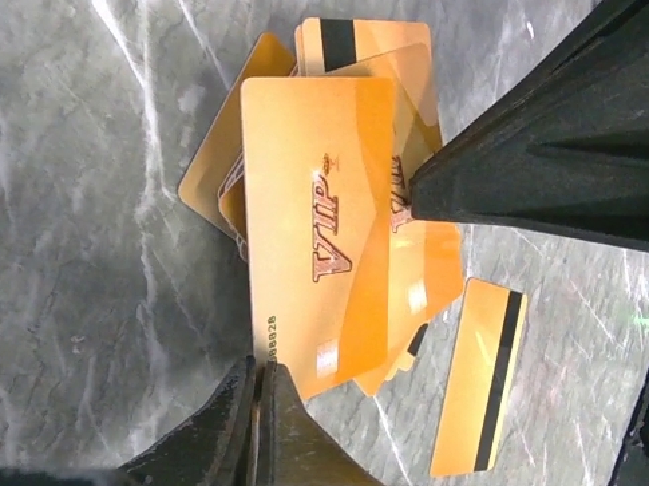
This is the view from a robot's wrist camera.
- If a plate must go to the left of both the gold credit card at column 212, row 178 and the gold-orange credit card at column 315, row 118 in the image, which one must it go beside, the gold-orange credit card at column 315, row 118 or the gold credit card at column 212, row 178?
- The gold credit card.
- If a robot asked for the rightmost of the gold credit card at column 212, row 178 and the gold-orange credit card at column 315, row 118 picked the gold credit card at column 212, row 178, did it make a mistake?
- Yes.
